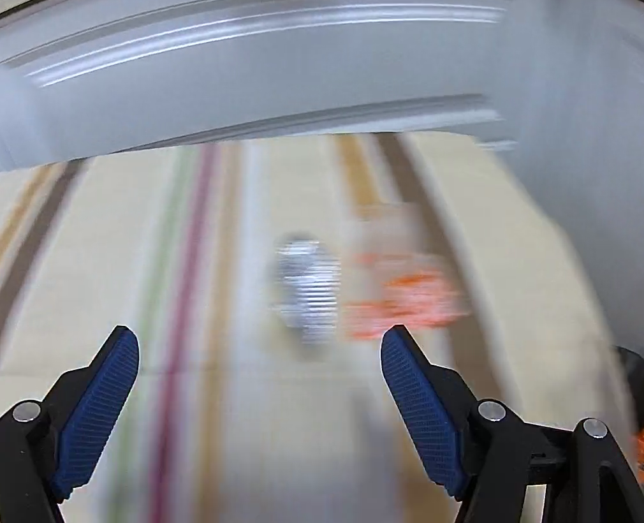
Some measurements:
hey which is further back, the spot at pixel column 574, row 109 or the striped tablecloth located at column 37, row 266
The spot at pixel column 574, row 109
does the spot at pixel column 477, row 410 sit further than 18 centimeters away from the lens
No
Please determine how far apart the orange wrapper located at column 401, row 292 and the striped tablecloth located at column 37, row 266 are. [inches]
9.5 inches
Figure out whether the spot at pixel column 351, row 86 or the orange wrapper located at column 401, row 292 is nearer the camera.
The orange wrapper located at column 401, row 292
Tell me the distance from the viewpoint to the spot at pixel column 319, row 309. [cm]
20.7 centimeters
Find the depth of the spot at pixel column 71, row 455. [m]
0.062 meters
